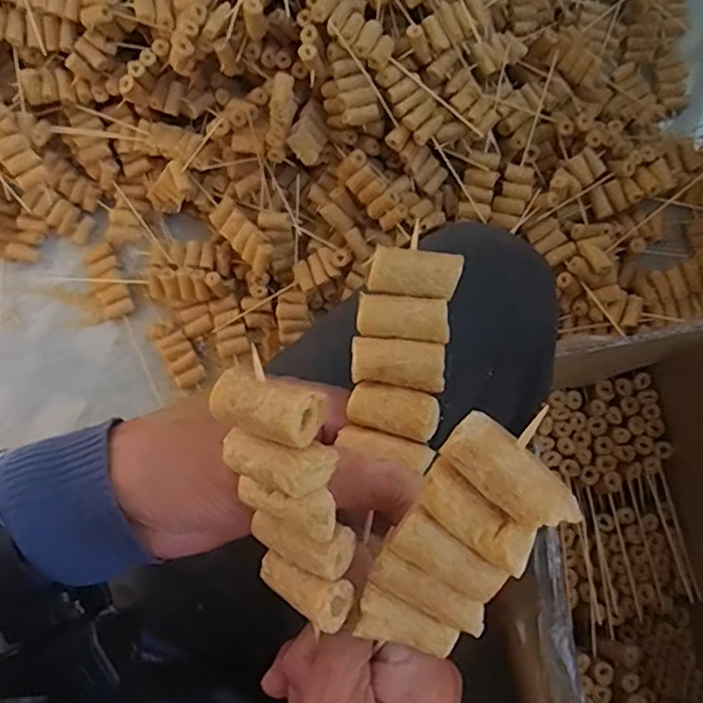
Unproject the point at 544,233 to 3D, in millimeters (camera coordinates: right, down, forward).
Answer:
(232, -142, 756)

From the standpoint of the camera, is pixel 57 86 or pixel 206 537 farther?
pixel 57 86

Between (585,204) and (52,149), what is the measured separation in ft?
2.215

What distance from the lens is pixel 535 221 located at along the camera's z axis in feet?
2.475

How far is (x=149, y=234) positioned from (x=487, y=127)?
43.1cm

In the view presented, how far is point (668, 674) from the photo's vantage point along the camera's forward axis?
62.6cm

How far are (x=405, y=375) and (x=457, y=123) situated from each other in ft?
1.766

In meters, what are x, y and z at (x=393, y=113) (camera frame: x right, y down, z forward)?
(0.046, -0.260, 0.685)

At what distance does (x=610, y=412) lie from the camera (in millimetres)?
642

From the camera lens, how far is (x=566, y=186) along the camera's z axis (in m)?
0.732

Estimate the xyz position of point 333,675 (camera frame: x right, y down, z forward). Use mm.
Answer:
(-7, 119, 230)

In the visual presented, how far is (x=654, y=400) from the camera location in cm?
63.9

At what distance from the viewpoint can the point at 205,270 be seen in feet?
2.509

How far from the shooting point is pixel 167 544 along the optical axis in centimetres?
26.7

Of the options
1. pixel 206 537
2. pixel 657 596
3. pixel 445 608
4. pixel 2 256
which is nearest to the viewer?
pixel 445 608

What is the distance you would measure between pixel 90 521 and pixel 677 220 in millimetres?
776

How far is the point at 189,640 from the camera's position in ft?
1.110

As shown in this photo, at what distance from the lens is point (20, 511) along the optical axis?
252mm

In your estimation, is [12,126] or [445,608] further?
[12,126]

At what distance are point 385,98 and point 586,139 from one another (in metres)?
0.255

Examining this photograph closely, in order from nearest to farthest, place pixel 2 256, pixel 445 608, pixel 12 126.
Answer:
pixel 445 608 < pixel 12 126 < pixel 2 256

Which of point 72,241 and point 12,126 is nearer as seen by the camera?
point 12,126

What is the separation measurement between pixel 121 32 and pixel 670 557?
825 mm
